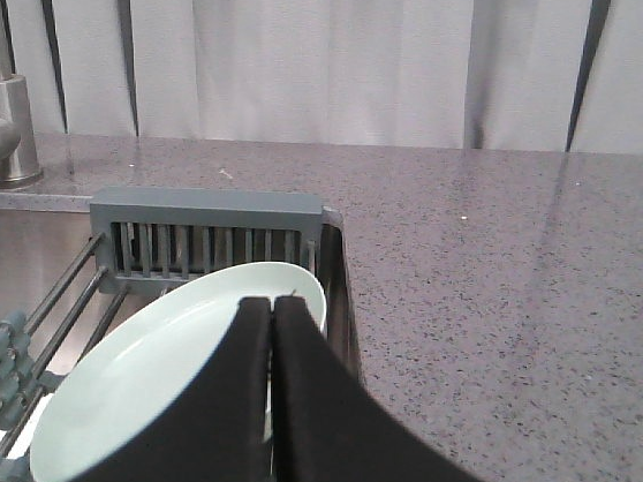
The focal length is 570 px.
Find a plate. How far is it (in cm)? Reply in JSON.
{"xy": [134, 374], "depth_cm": 36.2}
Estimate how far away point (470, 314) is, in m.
0.337
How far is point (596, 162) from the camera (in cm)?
58.0
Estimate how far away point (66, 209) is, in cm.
46.8
